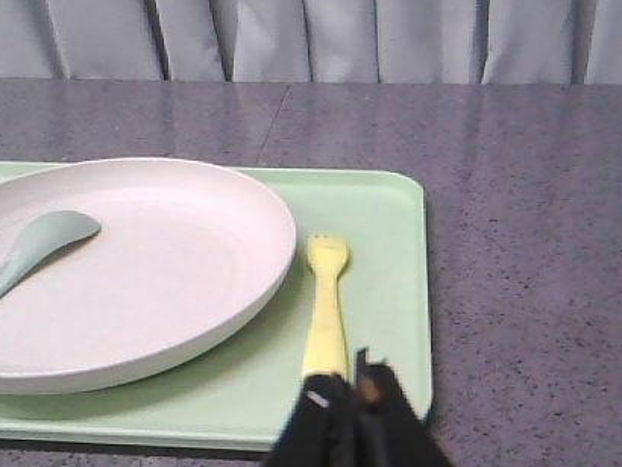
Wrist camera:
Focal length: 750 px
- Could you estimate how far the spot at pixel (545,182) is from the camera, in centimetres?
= 54.5
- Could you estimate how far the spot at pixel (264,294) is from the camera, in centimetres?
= 37.8
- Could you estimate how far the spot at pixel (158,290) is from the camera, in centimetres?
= 43.3
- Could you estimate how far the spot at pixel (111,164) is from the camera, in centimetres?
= 52.4
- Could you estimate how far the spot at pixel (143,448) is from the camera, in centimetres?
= 33.3
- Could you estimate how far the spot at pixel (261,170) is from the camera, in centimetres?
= 55.4
